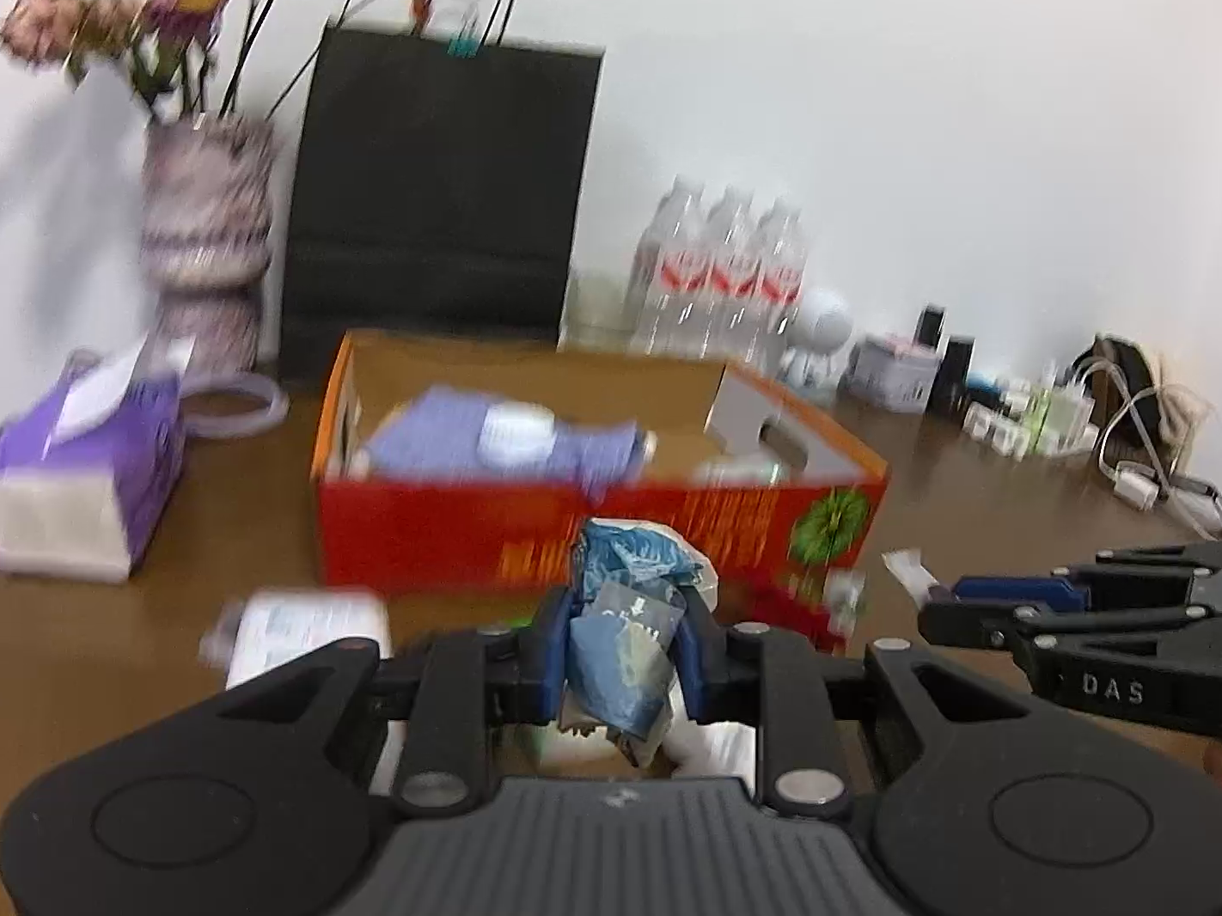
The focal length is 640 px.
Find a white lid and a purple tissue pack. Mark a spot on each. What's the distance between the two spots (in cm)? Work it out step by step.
White lid: pixel (521, 430), depth: about 33.6 cm
Purple tissue pack: pixel (76, 501), depth: about 23.5 cm
Difference across the image: about 22.3 cm
Depth difference = 33.6 - 23.5 = 10.1 cm
Distance = sqrt(difference across the image^2 + depth difference^2) = sqrt(22.3^2 + 10.1^2) = 24.5 cm
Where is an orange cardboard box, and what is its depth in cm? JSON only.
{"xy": [387, 535], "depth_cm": 28.6}
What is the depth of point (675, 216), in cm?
66.4
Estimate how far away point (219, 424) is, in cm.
42.1
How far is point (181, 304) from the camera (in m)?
0.466
